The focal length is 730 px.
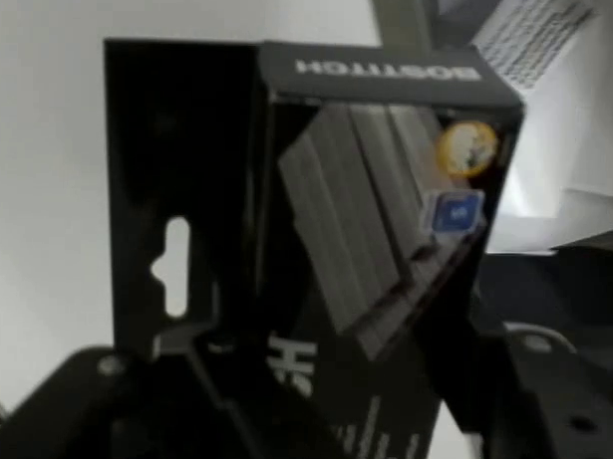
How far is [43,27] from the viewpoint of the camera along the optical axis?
29.7 centimetres

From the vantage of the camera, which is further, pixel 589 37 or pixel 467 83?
pixel 589 37

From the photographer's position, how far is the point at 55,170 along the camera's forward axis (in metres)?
0.354

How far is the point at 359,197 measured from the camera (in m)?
0.129

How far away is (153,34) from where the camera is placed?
0.961 feet

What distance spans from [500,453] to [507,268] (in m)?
0.372

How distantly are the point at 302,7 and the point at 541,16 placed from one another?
0.220 m

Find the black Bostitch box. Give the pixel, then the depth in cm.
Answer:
[372, 210], 13.1 cm

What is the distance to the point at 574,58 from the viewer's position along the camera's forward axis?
446mm

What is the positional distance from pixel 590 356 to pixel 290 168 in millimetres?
379

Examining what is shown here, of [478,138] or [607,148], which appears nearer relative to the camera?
[478,138]

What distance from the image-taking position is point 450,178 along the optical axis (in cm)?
12.9

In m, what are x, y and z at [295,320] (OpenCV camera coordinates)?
(-0.002, 0.017, 0.141)

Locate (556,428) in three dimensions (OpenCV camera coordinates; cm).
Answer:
(3.2, 2.6, 10.1)

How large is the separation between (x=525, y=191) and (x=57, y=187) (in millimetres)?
286

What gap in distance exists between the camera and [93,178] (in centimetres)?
35.5

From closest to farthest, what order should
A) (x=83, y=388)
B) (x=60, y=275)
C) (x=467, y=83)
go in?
(x=83, y=388), (x=467, y=83), (x=60, y=275)

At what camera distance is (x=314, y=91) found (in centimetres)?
12.0
